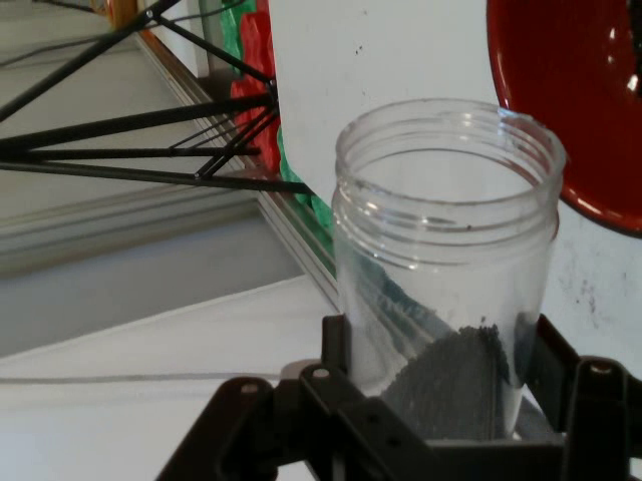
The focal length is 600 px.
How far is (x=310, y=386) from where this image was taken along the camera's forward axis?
13.7cm

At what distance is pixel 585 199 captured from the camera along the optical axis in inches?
9.33

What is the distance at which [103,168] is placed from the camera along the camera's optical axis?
0.824 metres

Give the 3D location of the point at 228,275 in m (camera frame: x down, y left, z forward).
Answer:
(0.056, 0.150, 0.986)

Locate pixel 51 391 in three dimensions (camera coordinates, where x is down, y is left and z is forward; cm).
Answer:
(19.1, 34.1, 77.7)

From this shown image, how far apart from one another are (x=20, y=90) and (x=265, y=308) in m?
1.610

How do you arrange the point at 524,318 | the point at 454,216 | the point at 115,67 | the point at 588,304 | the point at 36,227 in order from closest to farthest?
the point at 454,216 → the point at 524,318 → the point at 588,304 → the point at 36,227 → the point at 115,67

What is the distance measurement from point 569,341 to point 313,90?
0.412 meters

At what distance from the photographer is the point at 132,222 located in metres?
1.093

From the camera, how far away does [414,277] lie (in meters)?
0.139

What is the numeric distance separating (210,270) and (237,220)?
6.59 inches

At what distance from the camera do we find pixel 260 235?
3.577 feet

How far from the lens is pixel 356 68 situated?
0.554 m

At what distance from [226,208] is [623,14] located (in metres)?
0.942

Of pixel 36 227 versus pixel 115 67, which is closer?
pixel 36 227

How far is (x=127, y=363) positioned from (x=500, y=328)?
74.4 centimetres

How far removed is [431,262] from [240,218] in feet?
3.388

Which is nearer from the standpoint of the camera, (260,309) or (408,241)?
(408,241)

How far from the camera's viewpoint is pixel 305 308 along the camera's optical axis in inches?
34.84

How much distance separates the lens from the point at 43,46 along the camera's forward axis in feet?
8.500

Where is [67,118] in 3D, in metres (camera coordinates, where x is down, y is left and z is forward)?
(-0.363, 0.747, 1.811)

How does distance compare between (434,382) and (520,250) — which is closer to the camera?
(520,250)

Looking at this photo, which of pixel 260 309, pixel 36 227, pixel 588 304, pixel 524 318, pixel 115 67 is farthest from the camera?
pixel 115 67
